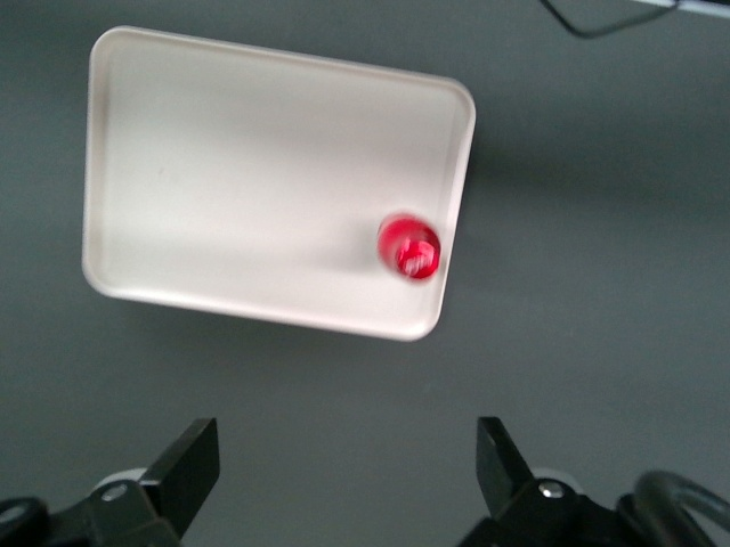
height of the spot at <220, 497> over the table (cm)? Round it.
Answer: about 0cm
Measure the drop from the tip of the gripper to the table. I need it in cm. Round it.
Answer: about 31cm
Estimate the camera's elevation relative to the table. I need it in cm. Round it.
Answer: about 45cm
